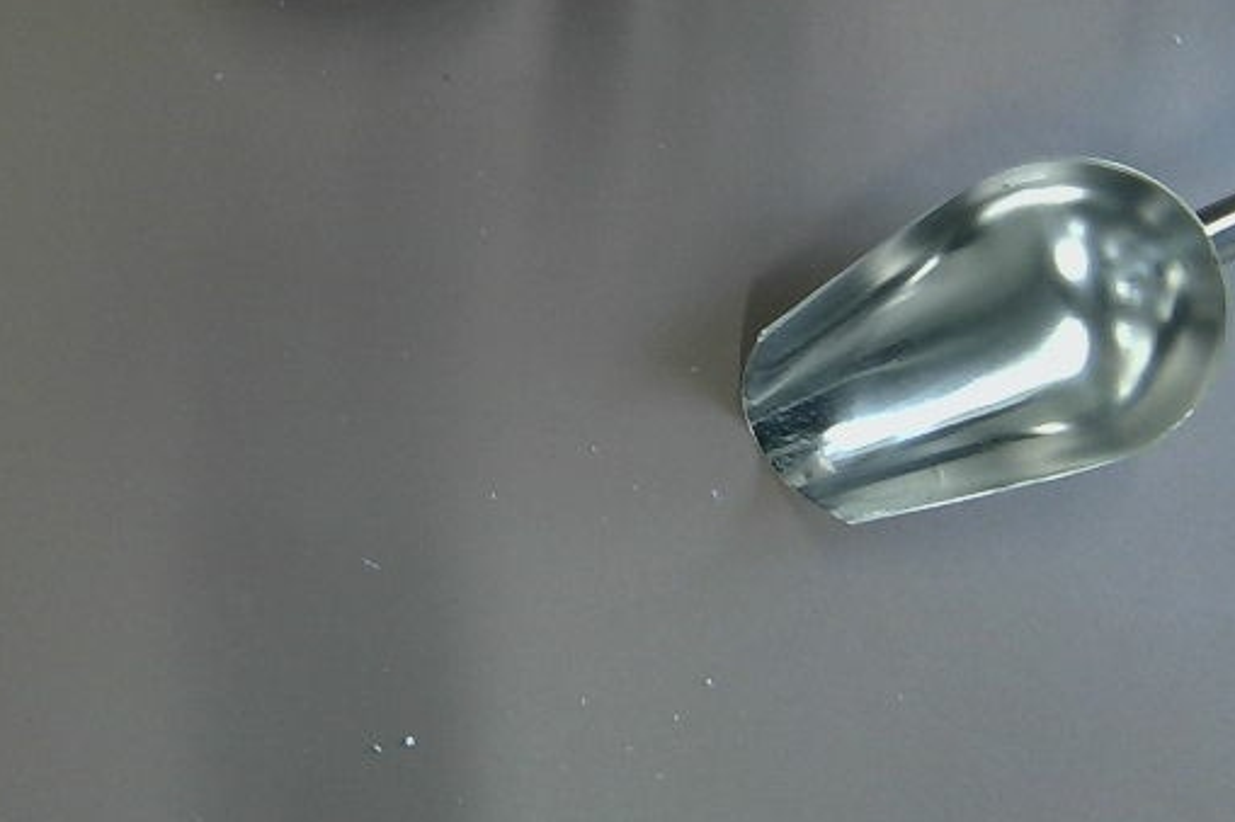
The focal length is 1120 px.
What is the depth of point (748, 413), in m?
0.377
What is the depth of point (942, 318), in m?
0.359
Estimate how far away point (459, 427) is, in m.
0.380
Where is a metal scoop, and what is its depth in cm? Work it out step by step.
Pixel: (1017, 340)
Endpoints: (1009, 169), (1084, 466)
Apparent span = sqrt((1084 - 1009)^2 + (466 - 169)^2) = 306 px
True span: about 9.8 cm
Distance from the camera = focal length * true span / apparent span = 1120 * 9.8 / 306 = 35.9 cm
